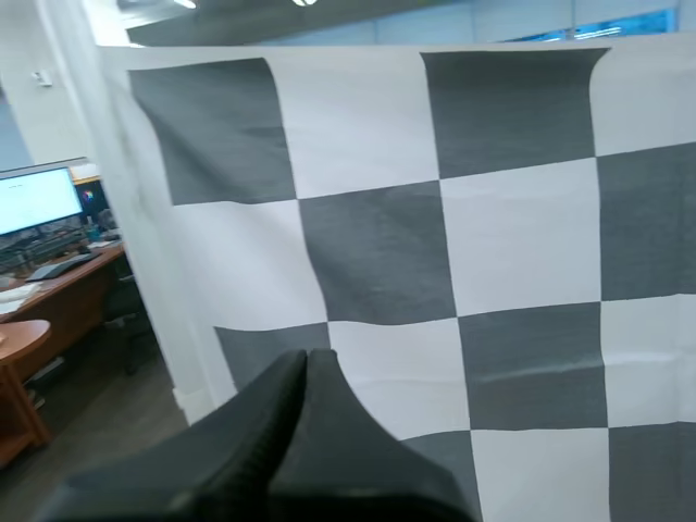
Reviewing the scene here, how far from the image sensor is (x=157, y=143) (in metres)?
0.48

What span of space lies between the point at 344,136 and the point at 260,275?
0.20 metres

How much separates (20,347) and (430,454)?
188.2 cm

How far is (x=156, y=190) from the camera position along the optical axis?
49.1cm

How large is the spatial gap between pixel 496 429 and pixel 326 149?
40.2 centimetres

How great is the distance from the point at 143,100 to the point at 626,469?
71.8cm

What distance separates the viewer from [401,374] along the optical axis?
0.53 metres

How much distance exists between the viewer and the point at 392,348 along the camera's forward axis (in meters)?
0.53

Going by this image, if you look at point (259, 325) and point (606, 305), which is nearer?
point (606, 305)

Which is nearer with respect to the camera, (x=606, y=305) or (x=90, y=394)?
(x=606, y=305)

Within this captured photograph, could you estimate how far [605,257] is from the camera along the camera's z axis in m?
0.45

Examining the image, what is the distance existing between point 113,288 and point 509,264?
3.07 metres

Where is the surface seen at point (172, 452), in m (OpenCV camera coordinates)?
(-0.028, 0.029, 0.064)

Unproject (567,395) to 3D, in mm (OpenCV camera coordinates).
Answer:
(255, 163, 506)

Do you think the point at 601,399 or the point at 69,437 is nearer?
the point at 601,399

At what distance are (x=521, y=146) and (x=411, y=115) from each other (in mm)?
120

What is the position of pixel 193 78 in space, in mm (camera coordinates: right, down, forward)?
(-179, -200, 462)

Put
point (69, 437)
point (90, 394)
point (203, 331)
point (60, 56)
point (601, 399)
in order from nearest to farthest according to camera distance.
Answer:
point (60, 56), point (601, 399), point (203, 331), point (69, 437), point (90, 394)

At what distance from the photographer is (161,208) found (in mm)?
497

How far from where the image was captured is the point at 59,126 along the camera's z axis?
4.00 meters

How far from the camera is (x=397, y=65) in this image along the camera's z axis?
427 millimetres

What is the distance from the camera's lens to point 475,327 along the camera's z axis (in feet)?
1.66

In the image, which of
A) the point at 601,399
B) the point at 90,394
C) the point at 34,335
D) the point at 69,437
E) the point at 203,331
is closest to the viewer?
the point at 601,399
